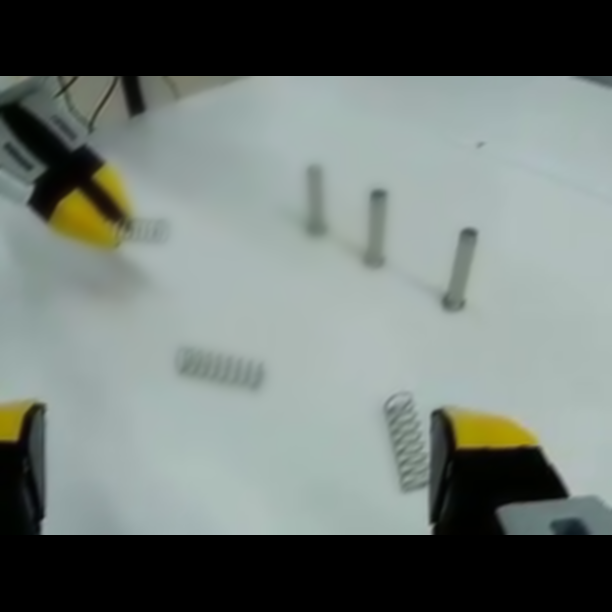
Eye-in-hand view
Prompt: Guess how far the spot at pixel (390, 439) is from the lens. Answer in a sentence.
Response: The scene depth at the spot at pixel (390, 439) is 217 millimeters.

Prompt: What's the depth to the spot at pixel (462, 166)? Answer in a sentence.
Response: The estimated depth of the spot at pixel (462, 166) from the camera is 434 millimeters.

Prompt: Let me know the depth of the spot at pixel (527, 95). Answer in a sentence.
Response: The spot at pixel (527, 95) appears at a camera distance of 649 millimeters.

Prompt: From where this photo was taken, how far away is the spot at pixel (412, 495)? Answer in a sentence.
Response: The spot at pixel (412, 495) is at a depth of 193 millimeters.

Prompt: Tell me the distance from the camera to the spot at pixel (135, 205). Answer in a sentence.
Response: The spot at pixel (135, 205) lies at roughly 397 millimeters from the camera.

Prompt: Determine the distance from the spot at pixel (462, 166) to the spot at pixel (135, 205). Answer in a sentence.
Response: The spot at pixel (135, 205) lies at a distance from the spot at pixel (462, 166) of about 348 millimeters.

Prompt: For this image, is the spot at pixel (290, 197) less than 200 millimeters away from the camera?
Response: Nope.

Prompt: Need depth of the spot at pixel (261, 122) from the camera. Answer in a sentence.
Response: The estimated depth of the spot at pixel (261, 122) from the camera is 554 millimeters.

